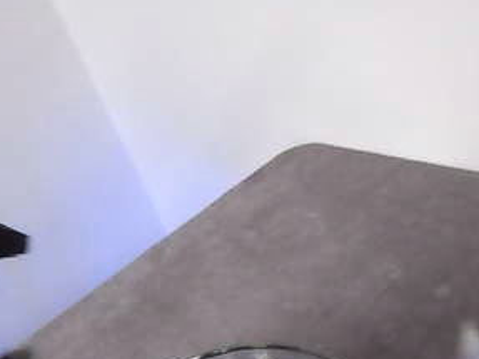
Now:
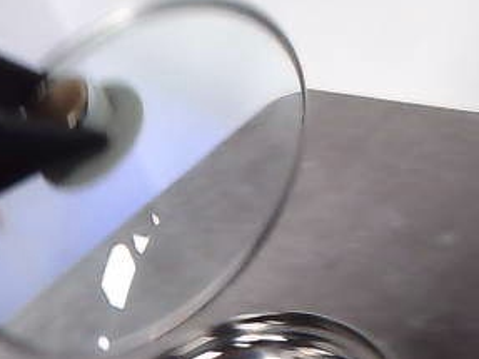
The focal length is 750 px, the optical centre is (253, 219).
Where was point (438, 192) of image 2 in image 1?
[435, 247]
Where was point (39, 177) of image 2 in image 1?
moved
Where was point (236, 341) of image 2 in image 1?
out of view
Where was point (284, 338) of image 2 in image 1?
out of view
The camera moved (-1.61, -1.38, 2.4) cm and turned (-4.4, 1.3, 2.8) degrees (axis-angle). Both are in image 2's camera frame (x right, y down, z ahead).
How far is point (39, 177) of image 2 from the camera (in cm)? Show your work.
Match in image 1: it moved, so can't triangulate
Depth ≈ 43.1 cm
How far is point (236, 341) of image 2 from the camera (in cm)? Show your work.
Match in image 1: out of view, so can't triangulate
Depth ≈ 55.0 cm
